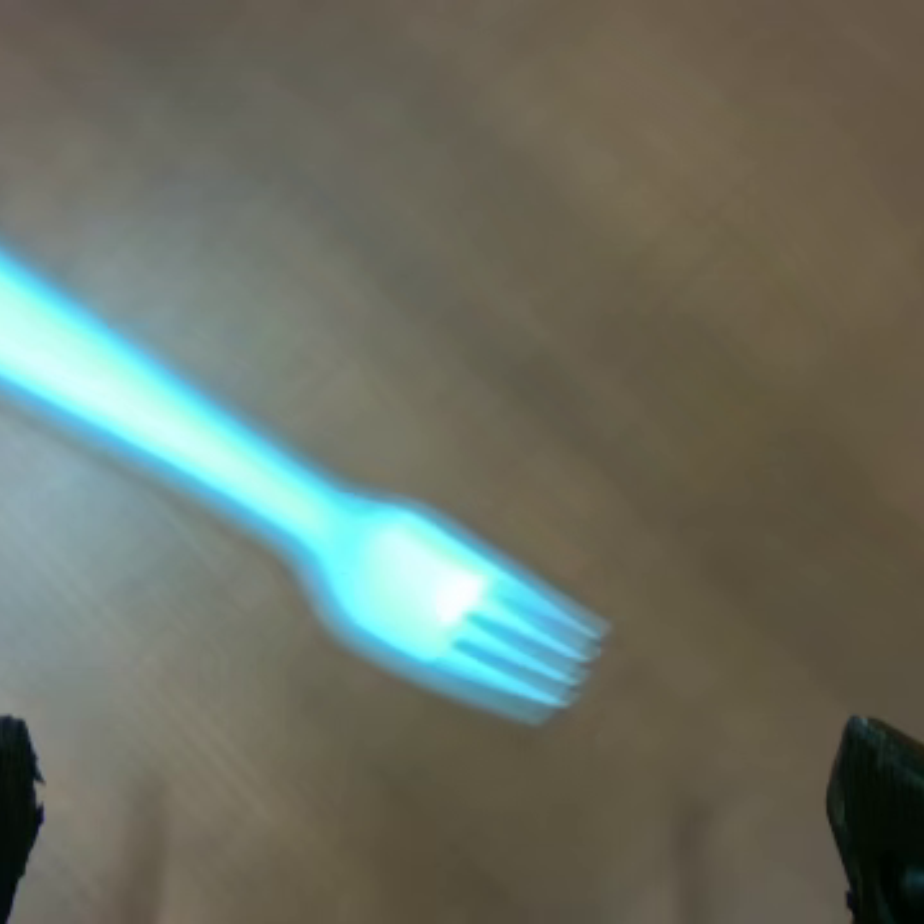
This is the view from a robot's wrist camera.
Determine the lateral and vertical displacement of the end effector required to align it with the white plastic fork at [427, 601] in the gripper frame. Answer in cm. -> Left: 0.1 centimetres, down: 2.8 centimetres.
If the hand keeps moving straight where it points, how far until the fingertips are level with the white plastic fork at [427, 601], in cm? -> Approx. 7.0 centimetres.
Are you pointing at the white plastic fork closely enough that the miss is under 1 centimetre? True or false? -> False
